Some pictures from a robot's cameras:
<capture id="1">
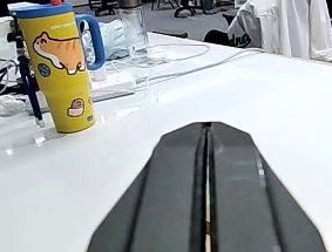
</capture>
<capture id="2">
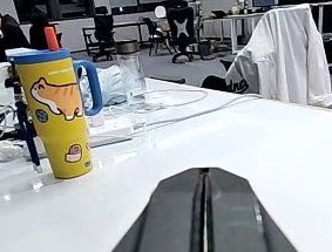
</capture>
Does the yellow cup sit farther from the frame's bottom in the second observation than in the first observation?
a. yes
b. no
b

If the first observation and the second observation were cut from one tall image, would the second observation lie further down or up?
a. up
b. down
a

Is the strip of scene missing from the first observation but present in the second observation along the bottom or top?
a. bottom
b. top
b

